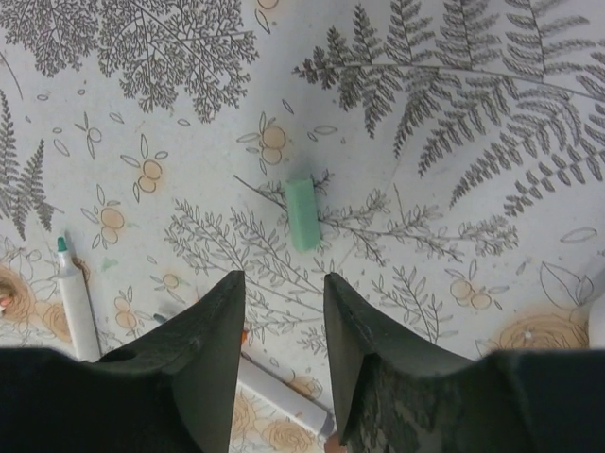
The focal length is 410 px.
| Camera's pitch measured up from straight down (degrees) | 23 |
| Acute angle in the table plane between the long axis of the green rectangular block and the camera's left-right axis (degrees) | 83 |
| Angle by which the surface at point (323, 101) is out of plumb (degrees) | 90 |
